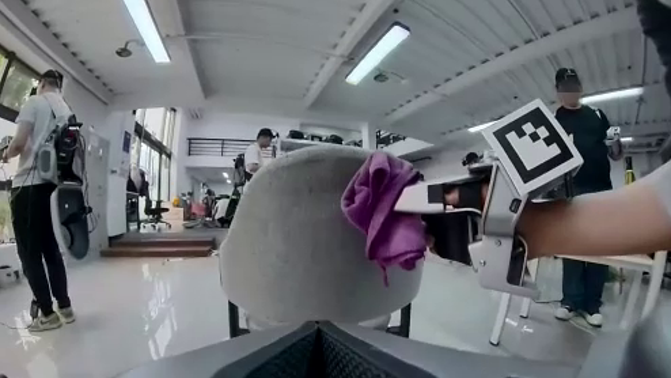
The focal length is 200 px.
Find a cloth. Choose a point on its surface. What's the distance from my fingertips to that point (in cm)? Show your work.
Where the fingertips would meet: pixel (330, 312), depth ≈ 11.0 cm
Cloth: pixel (383, 211), depth ≈ 22.5 cm
Forward = object depth − fingertip depth = 22.5 − 11.0 = 11.5 cm
Right of the fingertips ≈ 6.8 cm
Down from the fingertips ≈ -6.1 cm
Distance = √(forward² + right² + down²) = √(11.5² + 6.8² + (-6.1)²) = 14.7 cm
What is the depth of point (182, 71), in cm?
254.1
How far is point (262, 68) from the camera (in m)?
2.829
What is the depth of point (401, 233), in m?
0.218
